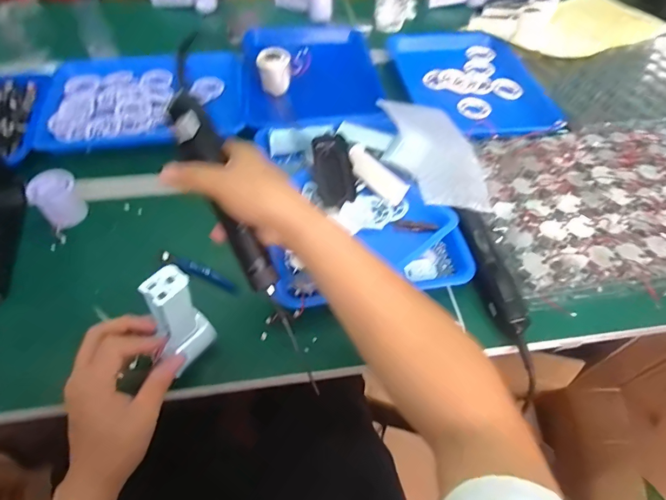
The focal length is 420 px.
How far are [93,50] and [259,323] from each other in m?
0.746

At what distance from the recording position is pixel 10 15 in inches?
36.18

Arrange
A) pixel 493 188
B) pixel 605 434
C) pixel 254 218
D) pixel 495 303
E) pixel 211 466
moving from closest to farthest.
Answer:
pixel 254 218 → pixel 495 303 → pixel 493 188 → pixel 211 466 → pixel 605 434

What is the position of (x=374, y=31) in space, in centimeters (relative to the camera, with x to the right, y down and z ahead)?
(9.4, -49.1, 94.0)

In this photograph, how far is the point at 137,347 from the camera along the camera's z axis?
389 mm

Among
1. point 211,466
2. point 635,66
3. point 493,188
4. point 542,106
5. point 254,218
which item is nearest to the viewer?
point 254,218

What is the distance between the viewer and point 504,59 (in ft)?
2.877

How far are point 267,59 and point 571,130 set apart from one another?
53.0cm

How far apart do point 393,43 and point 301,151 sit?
1.318 ft

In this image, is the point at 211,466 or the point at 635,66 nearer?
the point at 211,466

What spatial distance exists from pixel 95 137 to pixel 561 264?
720mm

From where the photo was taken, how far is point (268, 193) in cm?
39.8

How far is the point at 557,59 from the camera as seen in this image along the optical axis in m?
0.875

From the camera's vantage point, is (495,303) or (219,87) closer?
(495,303)

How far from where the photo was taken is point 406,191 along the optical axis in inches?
22.88

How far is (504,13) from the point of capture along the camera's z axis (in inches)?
36.81

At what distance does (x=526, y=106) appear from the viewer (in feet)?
2.521

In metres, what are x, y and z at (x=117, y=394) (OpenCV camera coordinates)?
(-0.194, 0.130, 0.375)

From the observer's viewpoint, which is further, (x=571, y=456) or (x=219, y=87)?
(x=571, y=456)

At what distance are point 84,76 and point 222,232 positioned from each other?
1.917 feet

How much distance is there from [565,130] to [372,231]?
1.266 ft

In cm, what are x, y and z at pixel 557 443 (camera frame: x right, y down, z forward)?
(56.6, 48.7, 105.5)

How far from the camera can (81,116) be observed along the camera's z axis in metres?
0.708
